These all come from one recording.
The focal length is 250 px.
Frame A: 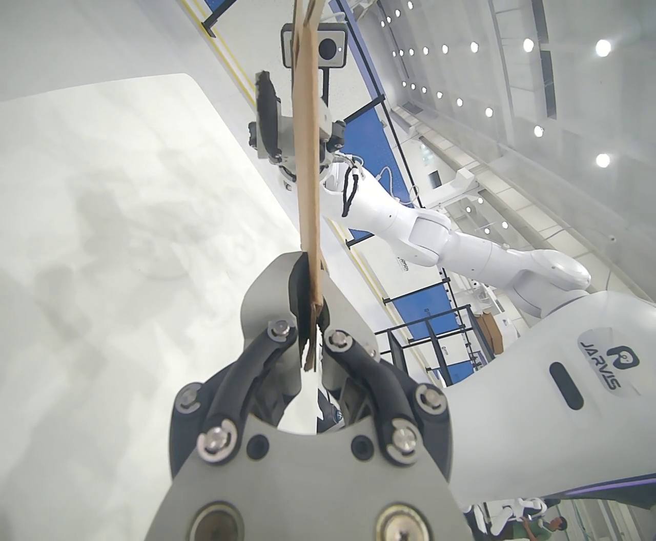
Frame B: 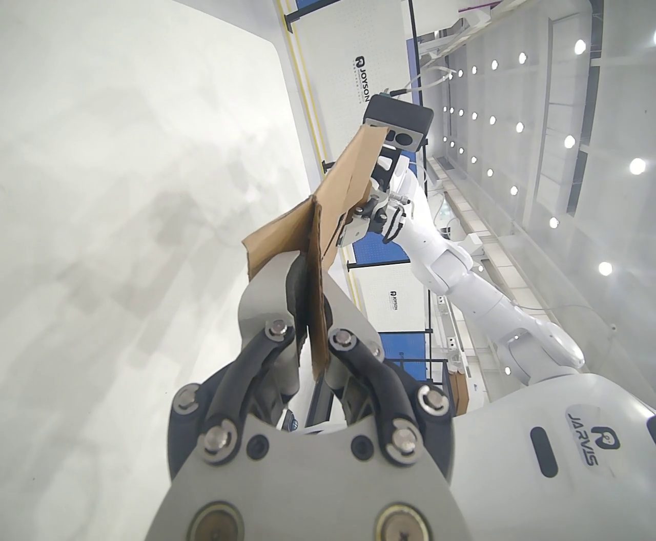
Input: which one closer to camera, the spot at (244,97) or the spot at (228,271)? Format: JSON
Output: {"estimate": "spot at (228,271)"}
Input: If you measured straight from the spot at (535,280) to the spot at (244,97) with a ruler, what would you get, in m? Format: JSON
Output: {"estimate_m": 5.97}
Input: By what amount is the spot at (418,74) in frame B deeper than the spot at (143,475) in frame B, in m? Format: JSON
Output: {"estimate_m": 2.05}
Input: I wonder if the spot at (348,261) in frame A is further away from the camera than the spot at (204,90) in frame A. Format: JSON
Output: {"estimate": true}
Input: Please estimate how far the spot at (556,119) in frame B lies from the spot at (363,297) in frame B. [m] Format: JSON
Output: {"estimate_m": 4.15}
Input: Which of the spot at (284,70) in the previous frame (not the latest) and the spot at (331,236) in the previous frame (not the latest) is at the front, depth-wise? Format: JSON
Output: {"estimate": "spot at (284,70) in the previous frame (not the latest)"}
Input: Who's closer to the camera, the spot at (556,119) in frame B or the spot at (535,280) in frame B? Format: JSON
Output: {"estimate": "spot at (556,119) in frame B"}
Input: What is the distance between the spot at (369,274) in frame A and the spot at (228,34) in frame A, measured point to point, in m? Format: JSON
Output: {"estimate_m": 3.38}
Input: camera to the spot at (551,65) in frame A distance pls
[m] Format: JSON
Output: {"estimate_m": 2.85}
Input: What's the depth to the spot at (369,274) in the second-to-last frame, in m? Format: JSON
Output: {"estimate_m": 3.94}
